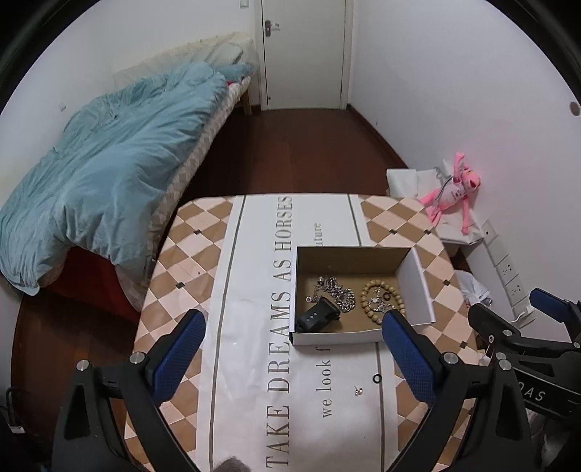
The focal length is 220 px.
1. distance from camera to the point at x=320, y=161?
roughly 1.386 m
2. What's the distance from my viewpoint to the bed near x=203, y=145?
roughly 0.721 m
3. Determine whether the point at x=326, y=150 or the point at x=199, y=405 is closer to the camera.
the point at x=199, y=405
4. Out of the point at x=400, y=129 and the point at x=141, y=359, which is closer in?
the point at x=141, y=359
